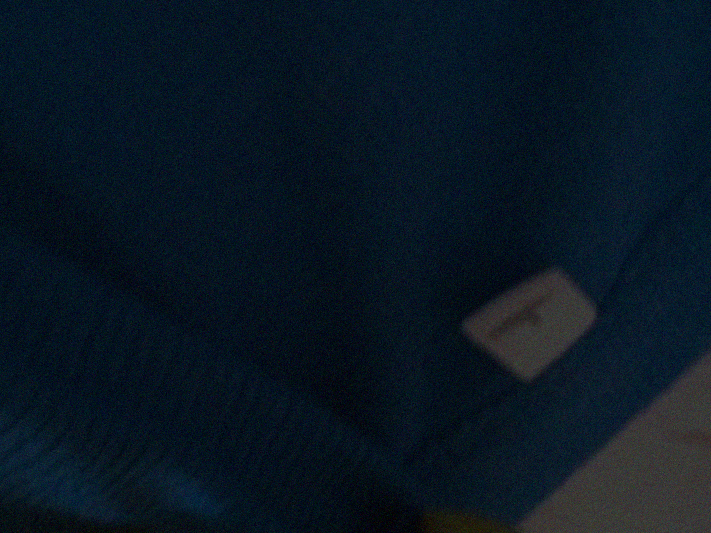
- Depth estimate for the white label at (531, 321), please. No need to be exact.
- 10 centimeters.
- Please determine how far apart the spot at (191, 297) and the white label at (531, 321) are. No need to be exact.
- 4 centimeters.
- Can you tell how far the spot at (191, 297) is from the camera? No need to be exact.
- 8 centimeters.
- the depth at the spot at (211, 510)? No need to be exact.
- 8 centimeters.
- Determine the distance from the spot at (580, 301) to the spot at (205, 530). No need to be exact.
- 5 centimeters.
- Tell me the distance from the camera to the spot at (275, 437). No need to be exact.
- 8 centimeters.
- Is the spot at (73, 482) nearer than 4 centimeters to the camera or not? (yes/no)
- No.
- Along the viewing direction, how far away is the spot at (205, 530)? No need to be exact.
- 8 centimeters.
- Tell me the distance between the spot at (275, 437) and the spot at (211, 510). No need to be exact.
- 1 centimeter.
